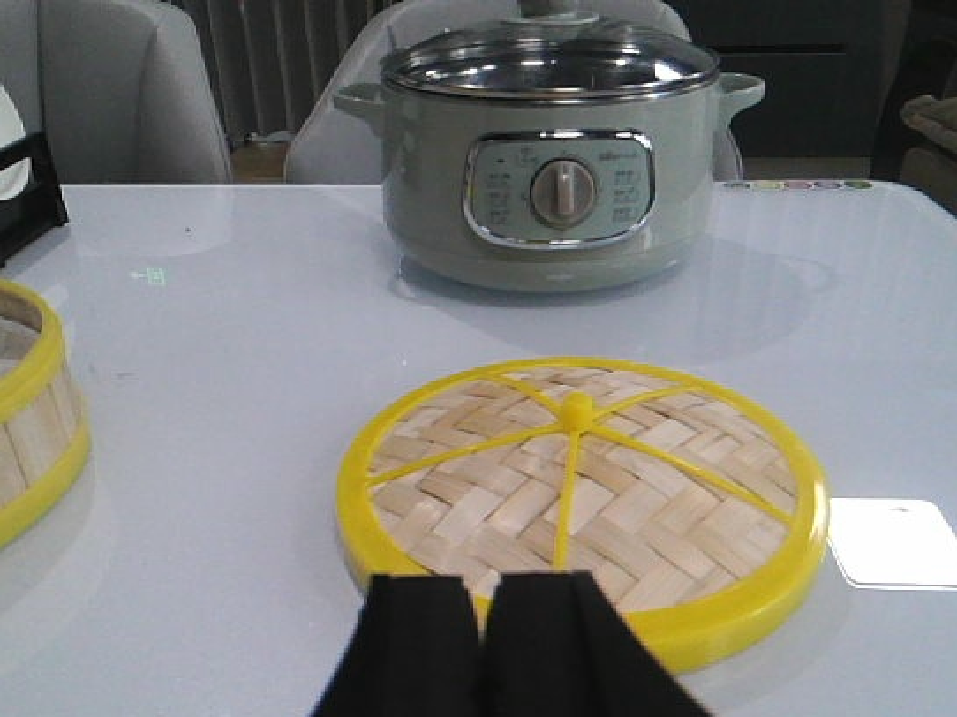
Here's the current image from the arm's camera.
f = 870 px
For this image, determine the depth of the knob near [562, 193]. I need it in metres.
Around 0.540 metres.
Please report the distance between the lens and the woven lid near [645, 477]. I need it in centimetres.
Around 36.6 centimetres.
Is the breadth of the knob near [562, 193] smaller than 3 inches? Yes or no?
Yes.
